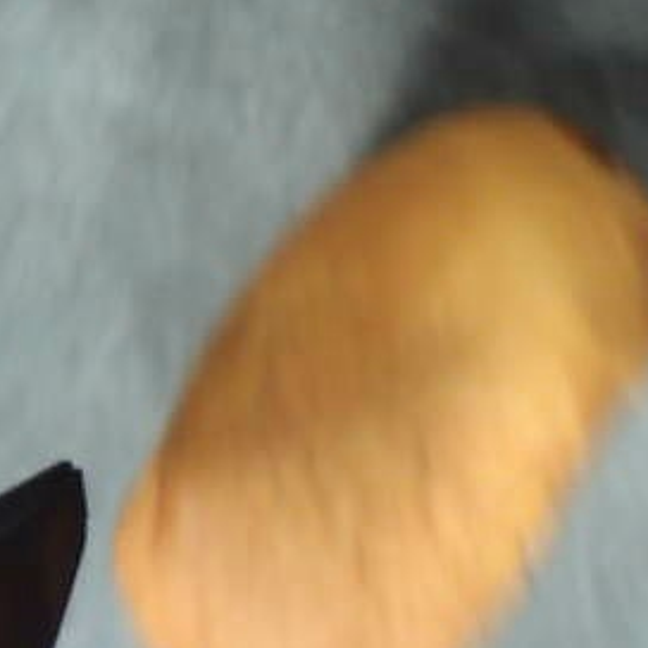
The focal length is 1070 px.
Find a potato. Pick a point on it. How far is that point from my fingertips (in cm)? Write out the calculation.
Where the fingertips would meet: pixel (465, 495), depth ≈ 12.3 cm
Potato: pixel (403, 410), depth ≈ 12.2 cm
Forward = object depth - fingertip depth = 12.2 - 12.3 = -0.1 cm
Right of the fingertips ≈ -0.7 cm
Down from the fingertips ≈ -1.0 cm
Distance = √(forward² + right² + down²) = √((-0.1)² + (-0.7)² + (-1.0)²) = 1.2 cm
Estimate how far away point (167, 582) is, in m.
0.133
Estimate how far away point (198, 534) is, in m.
0.131
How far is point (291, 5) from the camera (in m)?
0.156
